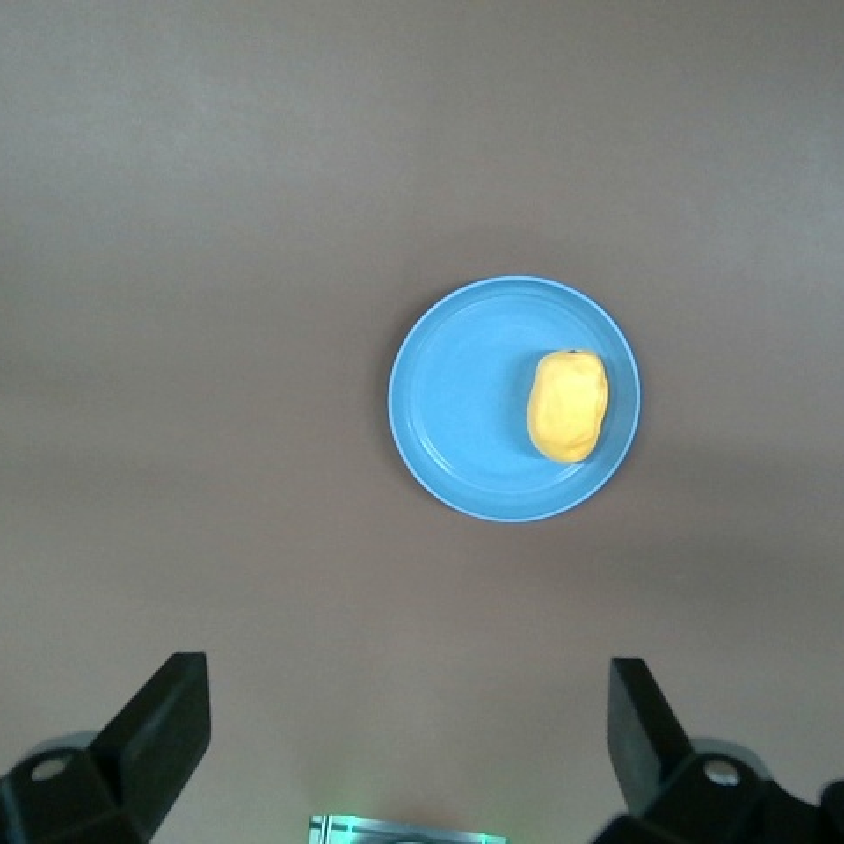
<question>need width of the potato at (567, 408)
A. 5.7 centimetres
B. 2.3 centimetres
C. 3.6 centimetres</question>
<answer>A</answer>
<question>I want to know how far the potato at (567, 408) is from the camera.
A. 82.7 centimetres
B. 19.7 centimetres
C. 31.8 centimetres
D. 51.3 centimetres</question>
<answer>D</answer>
